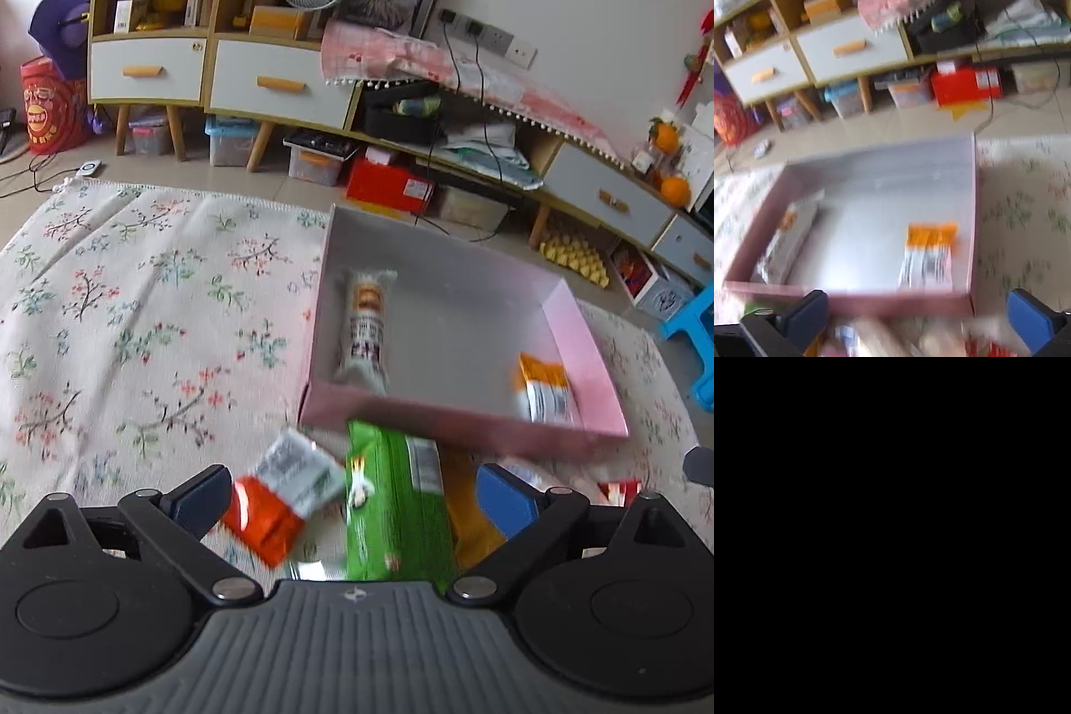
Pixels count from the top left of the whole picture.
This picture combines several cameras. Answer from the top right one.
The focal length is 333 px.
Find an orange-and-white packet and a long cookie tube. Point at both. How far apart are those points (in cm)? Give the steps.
Orange-and-white packet: at (929, 259), depth ≈ 28.9 cm
Long cookie tube: at (792, 241), depth ≈ 34.2 cm
Gap across the image ≈ 14.8 cm
Depth gap = 34.2 - 28.9 = 5.3 cm
Distance = √(gap across the image² + depth gap²) = √(14.8² + 5.3²) = 15.7 cm
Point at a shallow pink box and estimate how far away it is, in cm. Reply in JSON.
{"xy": [847, 301], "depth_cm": 25.8}
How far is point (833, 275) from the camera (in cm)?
32.6
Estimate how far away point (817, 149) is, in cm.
115.2
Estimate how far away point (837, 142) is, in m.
1.14
